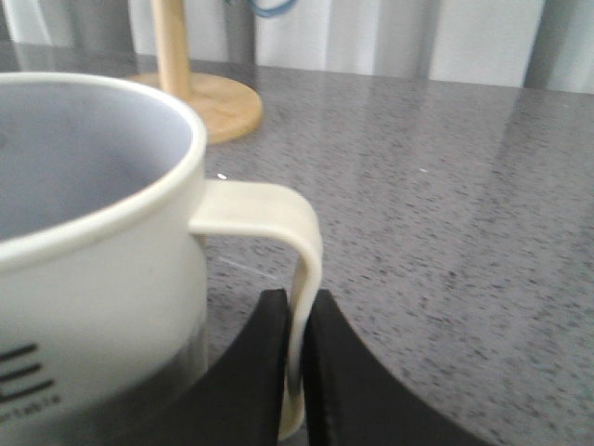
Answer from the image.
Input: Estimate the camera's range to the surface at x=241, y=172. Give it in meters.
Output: I'd say 0.287 metres.
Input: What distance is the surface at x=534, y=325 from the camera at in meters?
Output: Depth: 0.189 metres.
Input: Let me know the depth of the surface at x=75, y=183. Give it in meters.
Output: Estimated at 0.124 metres.
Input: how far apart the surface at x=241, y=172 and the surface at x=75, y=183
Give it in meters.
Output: It comes to 0.166 metres.
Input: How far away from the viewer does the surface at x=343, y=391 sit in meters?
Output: Looks like 0.071 metres.
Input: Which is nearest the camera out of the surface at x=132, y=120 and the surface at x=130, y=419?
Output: The surface at x=130, y=419 is closest.
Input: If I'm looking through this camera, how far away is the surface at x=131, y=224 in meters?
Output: Roughly 0.073 metres from the viewpoint.
